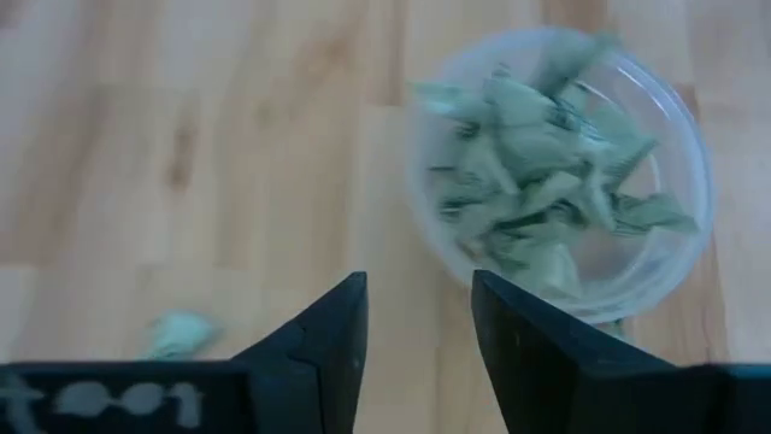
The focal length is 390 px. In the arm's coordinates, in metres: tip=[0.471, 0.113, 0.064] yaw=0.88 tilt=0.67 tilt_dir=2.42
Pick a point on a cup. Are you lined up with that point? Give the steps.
Cup: at (566, 170)
Spot straight below the gripper: (409, 312)
Gap right in the image ≈ 0.045 m
Gap up in the image ≈ 0.037 m
Image right, in the arm's axes = (cos(yaw), sin(yaw)) = (cos(0.88), sin(0.88)) = (0.637, 0.771)
Image up, in the arm's axes = (-sin(yaw), cos(yaw)) = (-0.771, 0.637)
Move = gap right · image right + gap up · image up = 0.045 · (0.637, 0.771) + 0.037 · (-0.771, 0.637) = (0.000, 0.058) m
New position = tip + move = (0.471, 0.113) + (0.000, 0.058) = (0.471, 0.171) m
Length of the move = √(0.000² + 0.058²) = 0.058 m
Lined up (within 0.02 m)? 0.058 ≥ 0.02, so no
